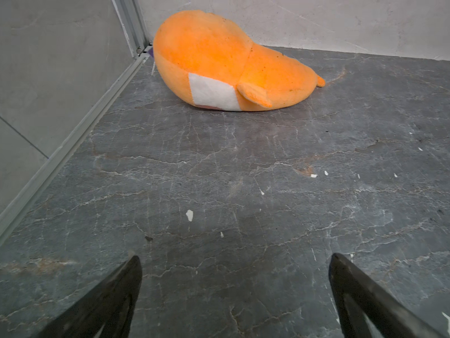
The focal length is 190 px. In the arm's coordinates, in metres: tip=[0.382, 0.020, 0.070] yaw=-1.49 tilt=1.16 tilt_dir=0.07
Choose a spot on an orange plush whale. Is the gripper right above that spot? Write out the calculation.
Orange plush whale: at (229, 58)
Going straight down, the gripper lands at: (235, 288)
Offset right in the picture: about -0.005 m
Offset up in the picture: about 0.180 m
Picture right, in the arm's axes = (cos(yaw), sin(yaw)) = (cos(-1.49), sin(-1.49)) = (0.081, -0.997)
Picture up, in the arm's axes = (-sin(yaw), cos(yaw)) = (0.997, 0.081)
Move = offset right * picture right + offset up * picture up = -0.005 * (0.081, -0.997) + 0.180 * (0.997, 0.081) = (0.179, 0.020) m
Goal = tip + move = (0.382, 0.020) + (0.179, 0.020) = (0.561, 0.040) m
Distance to move = sqrt(0.179^2 + 0.020^2) = 0.180 m
Lined up (within 0.02 m)? 0.180 >= 0.02, so no
